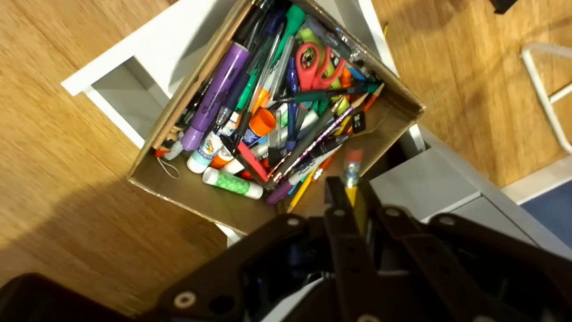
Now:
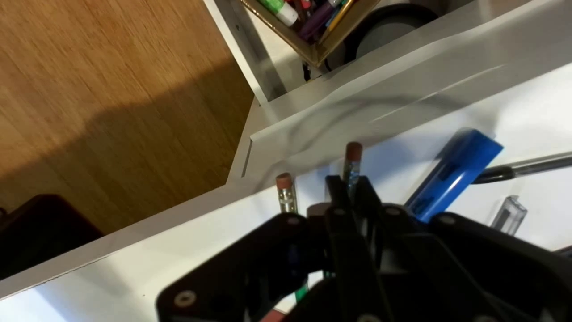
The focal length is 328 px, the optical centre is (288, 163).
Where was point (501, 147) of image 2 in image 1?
out of view
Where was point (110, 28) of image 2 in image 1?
[64, 120]
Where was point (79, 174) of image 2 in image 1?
[54, 251]
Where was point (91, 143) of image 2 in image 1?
[62, 223]
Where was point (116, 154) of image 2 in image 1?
[90, 228]
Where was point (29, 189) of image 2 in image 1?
[3, 273]
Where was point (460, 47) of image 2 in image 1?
hidden
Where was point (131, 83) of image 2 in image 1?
[95, 166]
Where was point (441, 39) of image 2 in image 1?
hidden
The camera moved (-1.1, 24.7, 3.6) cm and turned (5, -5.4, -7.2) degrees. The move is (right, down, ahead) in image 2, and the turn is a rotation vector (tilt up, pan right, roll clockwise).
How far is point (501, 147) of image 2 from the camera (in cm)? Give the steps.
Same point in image 1: out of view, so can't triangulate
Depth by eye: about 17.4 cm
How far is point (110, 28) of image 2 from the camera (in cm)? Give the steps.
Same point in image 1: (64, 120)
Lens distortion: small
Without the rotation = (64, 120) rotated by (-5, 5.4, 7.2) degrees = (113, 126)
Parallax in y = 126 - 28 = 98 px
Pixels from centre = 126 - 163 = -37 px
Depth = (focal length * move down - pixels from centre * move ahead) / parallax = (328 * 24.7 - (-37) * 3.6) / 98 = (8101.6 - (-133.2)) / 98 = 8234.8 / 98 = 84.0 cm
